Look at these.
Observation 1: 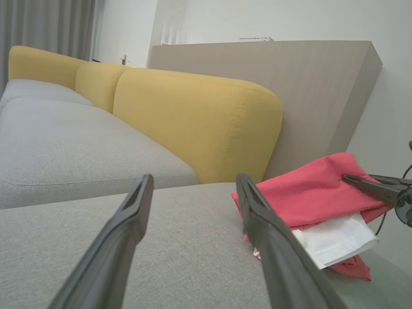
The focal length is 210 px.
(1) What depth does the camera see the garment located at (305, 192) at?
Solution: Around 33.9 cm
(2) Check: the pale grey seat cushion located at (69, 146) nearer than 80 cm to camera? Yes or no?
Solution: Yes
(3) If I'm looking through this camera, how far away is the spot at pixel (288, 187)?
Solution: Around 34.6 cm
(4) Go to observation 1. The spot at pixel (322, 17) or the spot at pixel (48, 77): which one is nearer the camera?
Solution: The spot at pixel (322, 17)
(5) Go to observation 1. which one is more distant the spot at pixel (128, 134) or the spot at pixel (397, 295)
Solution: The spot at pixel (128, 134)
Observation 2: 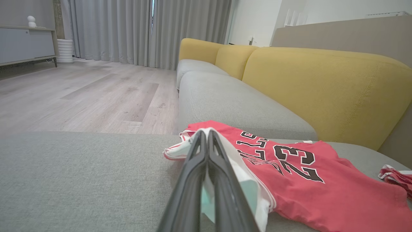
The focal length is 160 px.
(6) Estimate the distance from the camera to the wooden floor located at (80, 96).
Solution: Around 136.9 cm
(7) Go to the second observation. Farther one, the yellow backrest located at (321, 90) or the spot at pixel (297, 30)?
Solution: The spot at pixel (297, 30)
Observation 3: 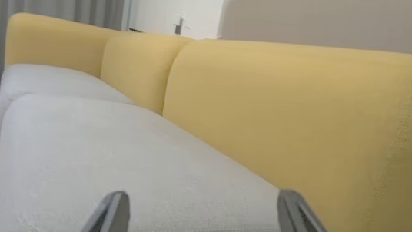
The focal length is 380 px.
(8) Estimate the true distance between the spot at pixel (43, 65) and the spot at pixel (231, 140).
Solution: Around 191.5 cm
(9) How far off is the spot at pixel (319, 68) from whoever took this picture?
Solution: Around 87.2 cm
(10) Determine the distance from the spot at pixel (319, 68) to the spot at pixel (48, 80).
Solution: Around 134.3 cm
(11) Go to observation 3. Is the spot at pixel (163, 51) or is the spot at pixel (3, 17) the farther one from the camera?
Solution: The spot at pixel (3, 17)
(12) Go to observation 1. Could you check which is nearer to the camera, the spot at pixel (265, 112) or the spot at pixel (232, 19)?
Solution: The spot at pixel (265, 112)
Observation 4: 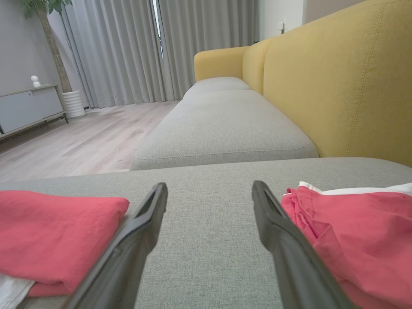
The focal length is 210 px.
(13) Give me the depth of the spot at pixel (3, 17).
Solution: Around 234.5 cm
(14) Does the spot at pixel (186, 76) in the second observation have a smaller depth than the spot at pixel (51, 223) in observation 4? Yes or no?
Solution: No
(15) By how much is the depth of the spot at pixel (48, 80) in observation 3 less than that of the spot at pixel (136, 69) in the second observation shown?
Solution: 104.4 cm
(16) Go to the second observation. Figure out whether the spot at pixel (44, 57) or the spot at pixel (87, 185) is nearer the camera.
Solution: The spot at pixel (87, 185)
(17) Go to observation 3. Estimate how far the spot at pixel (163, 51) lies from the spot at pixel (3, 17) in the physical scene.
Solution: Around 213.0 cm
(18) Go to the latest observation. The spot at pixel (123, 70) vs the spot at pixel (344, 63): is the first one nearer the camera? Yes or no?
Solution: No
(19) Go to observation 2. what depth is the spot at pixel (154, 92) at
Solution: Around 180.3 cm
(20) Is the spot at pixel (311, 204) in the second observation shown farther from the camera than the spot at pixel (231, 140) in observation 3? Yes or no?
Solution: No
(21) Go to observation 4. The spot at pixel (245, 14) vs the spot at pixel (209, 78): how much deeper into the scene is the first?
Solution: Around 50.7 cm
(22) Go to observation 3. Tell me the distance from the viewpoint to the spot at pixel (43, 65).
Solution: Around 256.7 cm
